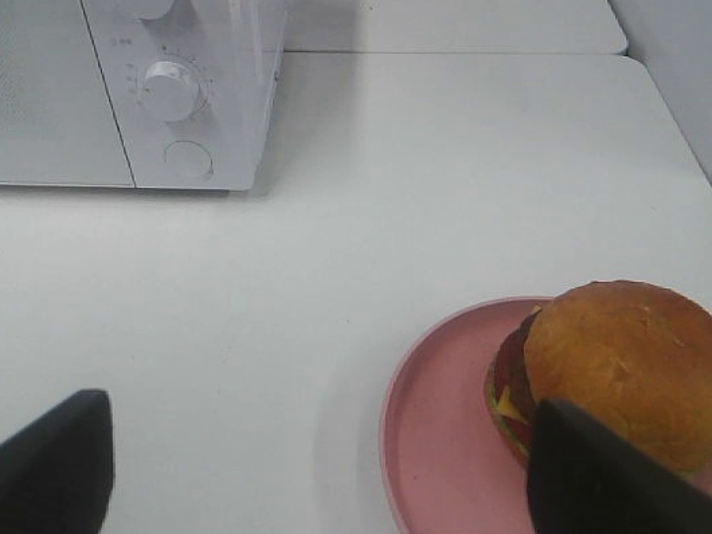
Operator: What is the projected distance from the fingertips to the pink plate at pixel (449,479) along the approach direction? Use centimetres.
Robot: Around 18.9 centimetres.
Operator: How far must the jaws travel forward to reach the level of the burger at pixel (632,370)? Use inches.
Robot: Around 6.1 inches.
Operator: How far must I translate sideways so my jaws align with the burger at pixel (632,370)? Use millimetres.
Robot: Right: 136 millimetres.
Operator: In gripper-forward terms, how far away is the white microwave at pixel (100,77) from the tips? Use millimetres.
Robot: Around 372 millimetres.
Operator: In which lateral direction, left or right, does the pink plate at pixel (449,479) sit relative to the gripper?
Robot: Right.
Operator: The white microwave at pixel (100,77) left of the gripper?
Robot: Yep.
